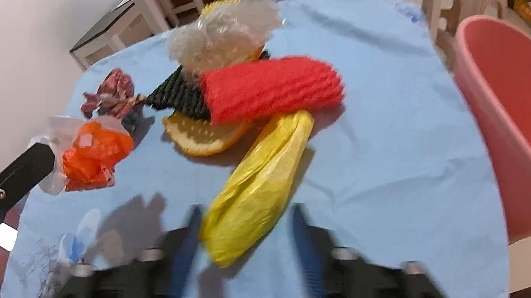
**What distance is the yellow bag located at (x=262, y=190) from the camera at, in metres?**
0.122 metres

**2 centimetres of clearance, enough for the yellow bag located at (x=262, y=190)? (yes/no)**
no

